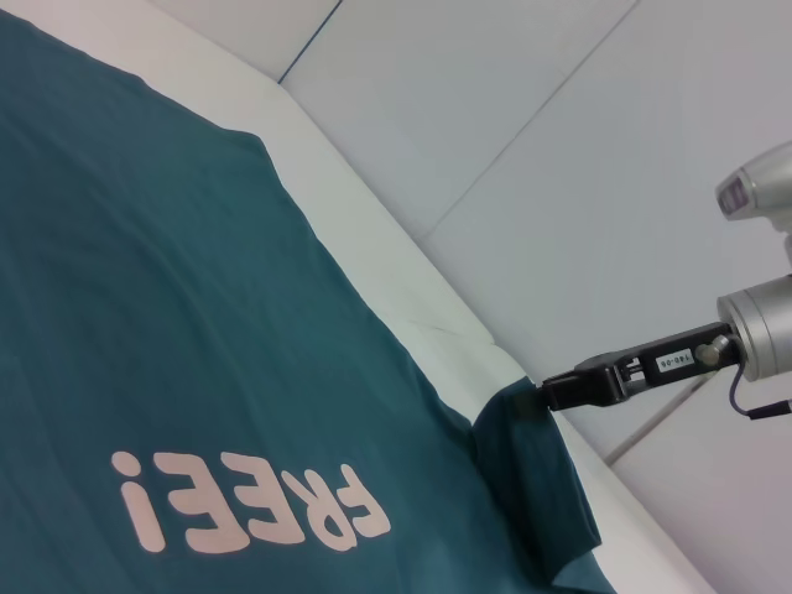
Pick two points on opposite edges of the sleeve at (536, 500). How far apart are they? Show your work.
True span ≈ 5.9 cm
Edges: (507, 516), (578, 480)
Span in pixels = √((578 − 507)² + (516 − 480)²) = 80 px
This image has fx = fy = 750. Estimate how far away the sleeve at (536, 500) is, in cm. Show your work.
Distance = focal length × true span / span in pixels = 750 × 5.9 / 80 = 55.3 cm
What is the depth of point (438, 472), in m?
0.52
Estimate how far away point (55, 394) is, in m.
0.32
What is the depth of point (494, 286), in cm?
96.5
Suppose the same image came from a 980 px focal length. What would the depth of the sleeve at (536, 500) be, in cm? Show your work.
Distance = focal length × true span / span in pixels = 980 × 5.9 / 80 = 72.3 cm
